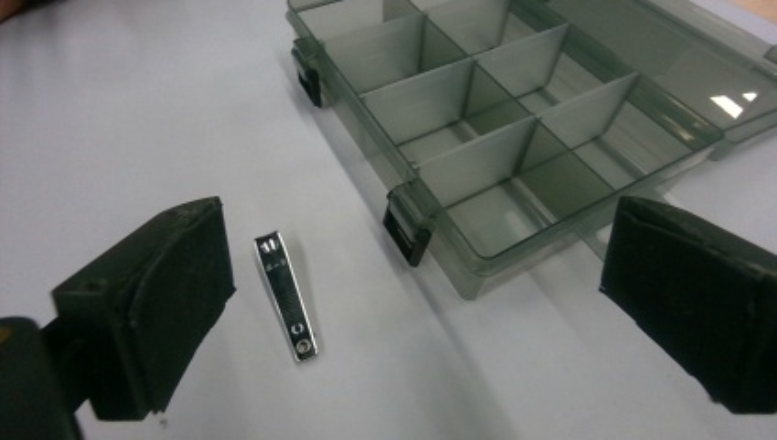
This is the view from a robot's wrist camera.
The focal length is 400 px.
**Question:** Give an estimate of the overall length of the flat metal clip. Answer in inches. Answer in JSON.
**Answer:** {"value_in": 2.2}

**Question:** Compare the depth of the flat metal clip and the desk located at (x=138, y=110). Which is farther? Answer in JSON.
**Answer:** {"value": "desk"}

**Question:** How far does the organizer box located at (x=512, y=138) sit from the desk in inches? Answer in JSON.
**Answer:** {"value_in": 8.6}

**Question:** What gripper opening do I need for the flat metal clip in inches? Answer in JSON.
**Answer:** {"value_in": 0.5}

